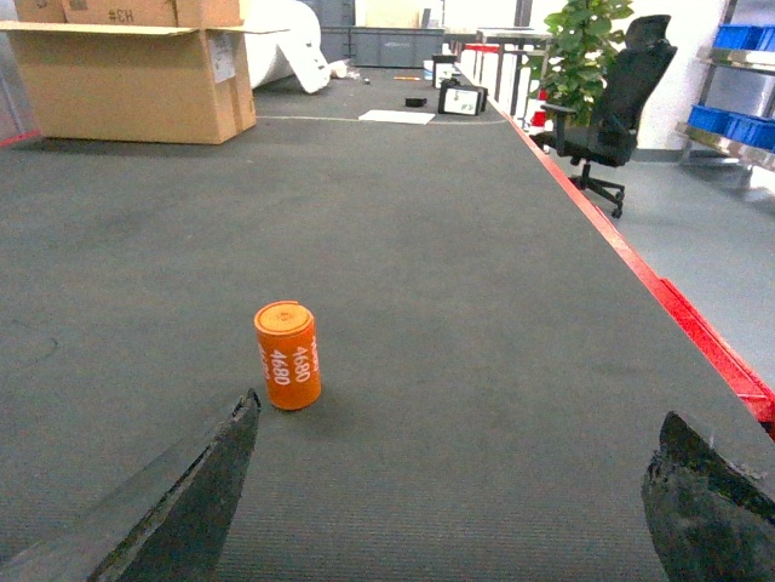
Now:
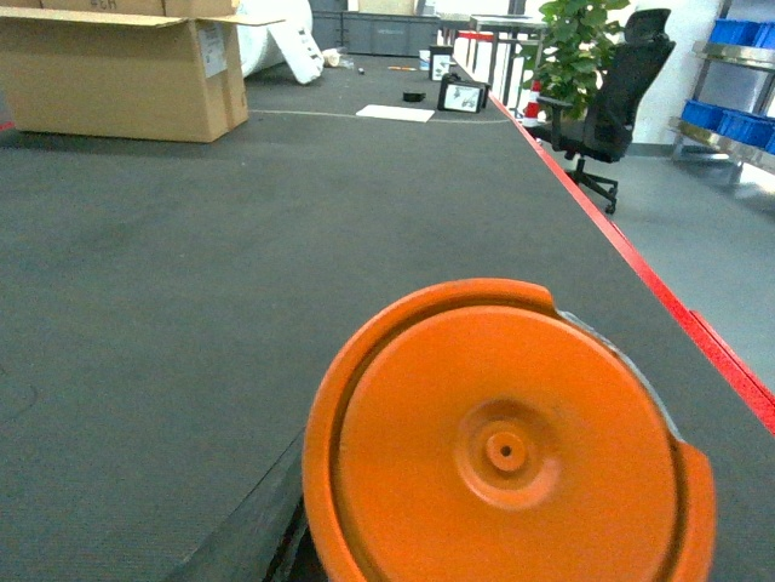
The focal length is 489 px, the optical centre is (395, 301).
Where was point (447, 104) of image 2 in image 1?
[447, 108]
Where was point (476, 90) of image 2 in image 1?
[474, 93]
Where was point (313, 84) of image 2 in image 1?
[319, 93]
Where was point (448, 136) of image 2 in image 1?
[446, 136]
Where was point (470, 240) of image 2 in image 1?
[458, 222]
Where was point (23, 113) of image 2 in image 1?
[48, 120]
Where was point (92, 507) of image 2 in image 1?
[102, 427]
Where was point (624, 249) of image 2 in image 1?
[605, 228]
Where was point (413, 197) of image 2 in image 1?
[407, 187]
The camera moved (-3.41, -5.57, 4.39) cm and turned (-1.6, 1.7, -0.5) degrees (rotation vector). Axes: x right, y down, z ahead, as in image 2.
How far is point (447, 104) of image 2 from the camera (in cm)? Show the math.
In image 1: (447, 108)
Lens distortion: small
With the camera's turn undone = (447, 108) rotated by (1.6, -1.7, 0.5) degrees = (435, 93)
Shift in x = 435 - 447 = -12 px
Pixels from centre = 435 - 395 = 40 px
Depth = (focal length * move right - pixels from centre * move ahead) / shift = (489 * (-3.41) - 40 * 4.39) / (-12) = (-1667.49 - 175.6) / (-12) = -1843.09 / (-12) = 153.6 cm
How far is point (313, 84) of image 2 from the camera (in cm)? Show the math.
In image 1: (319, 93)
Lens distortion: small
With the camera's turn undone = (319, 93) rotated by (1.6, -1.7, 0.5) degrees = (305, 75)
Shift in y = 75 - 84 = -9 px, too small to triangulate
Depth: about 182.9 cm
